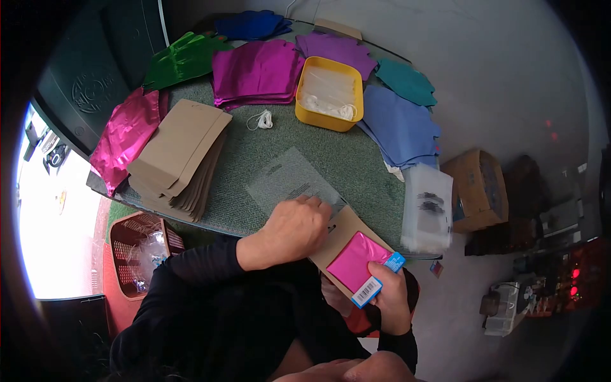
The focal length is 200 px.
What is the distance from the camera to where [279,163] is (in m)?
0.354

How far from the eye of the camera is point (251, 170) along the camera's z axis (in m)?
0.336

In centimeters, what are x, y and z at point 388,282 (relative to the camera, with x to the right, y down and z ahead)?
(11.7, 14.3, 27.8)

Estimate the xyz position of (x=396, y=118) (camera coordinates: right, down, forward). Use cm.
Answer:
(21.1, -19.8, 45.6)

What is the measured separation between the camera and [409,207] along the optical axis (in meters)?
0.394

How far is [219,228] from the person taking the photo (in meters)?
0.295

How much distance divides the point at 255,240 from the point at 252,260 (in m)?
0.027

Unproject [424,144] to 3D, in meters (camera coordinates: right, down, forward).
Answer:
(0.281, -0.128, 0.444)

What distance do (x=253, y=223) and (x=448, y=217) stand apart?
1.452ft

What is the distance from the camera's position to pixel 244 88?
36.4cm

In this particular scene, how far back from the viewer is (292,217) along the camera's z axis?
0.857 feet

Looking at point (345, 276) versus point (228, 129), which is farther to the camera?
point (228, 129)

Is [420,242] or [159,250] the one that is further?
[159,250]

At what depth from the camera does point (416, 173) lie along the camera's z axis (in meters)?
0.414

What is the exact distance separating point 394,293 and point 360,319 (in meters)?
0.469

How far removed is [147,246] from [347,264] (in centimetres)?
109.2

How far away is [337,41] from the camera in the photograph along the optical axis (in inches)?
20.06

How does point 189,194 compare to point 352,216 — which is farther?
point 352,216

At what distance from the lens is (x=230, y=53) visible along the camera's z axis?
1.218 ft

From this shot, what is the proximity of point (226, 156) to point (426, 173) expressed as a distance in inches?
17.38

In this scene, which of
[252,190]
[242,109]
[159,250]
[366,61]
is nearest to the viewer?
[252,190]

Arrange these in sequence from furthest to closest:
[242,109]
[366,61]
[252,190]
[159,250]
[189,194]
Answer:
[159,250] > [366,61] > [242,109] > [252,190] > [189,194]

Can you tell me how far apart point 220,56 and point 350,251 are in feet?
1.711
